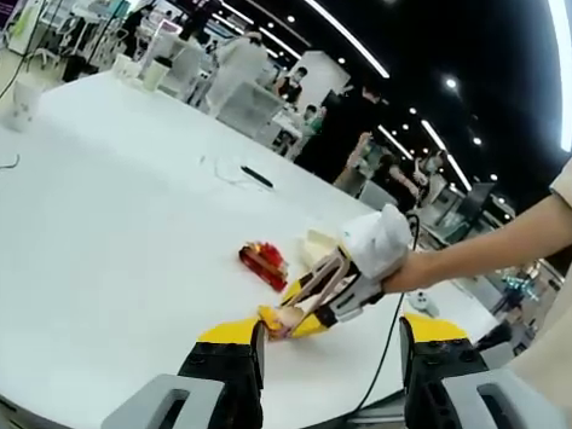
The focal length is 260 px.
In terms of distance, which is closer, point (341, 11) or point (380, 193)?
point (380, 193)

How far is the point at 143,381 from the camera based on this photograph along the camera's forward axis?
16.8cm

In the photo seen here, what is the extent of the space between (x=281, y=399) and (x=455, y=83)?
4234mm

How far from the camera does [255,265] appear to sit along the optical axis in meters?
0.414

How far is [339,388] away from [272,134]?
2968 mm

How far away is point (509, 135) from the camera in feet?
8.961

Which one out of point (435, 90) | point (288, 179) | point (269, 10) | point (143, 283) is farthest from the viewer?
point (269, 10)

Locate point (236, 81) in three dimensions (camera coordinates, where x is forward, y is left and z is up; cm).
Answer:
(166.2, 39.1, 94.7)

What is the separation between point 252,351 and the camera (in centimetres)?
8.2

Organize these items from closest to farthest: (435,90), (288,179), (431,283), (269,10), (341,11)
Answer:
(431,283) < (288,179) < (341,11) < (435,90) < (269,10)

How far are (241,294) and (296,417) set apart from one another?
188 mm

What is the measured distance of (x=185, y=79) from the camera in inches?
60.62

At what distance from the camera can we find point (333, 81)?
5043 mm

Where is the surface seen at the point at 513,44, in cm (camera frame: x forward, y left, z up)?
(137.5, -225.2, 176.2)

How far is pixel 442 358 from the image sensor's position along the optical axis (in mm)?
65

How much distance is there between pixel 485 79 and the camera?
224.2 cm

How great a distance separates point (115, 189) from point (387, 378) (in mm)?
537

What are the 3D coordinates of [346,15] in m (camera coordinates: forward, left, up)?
(3.085, -0.826, 3.165)

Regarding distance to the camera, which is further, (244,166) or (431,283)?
(244,166)

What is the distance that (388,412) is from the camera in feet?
0.806

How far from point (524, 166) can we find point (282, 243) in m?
4.793

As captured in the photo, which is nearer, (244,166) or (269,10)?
(244,166)

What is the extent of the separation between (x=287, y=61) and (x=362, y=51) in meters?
2.254
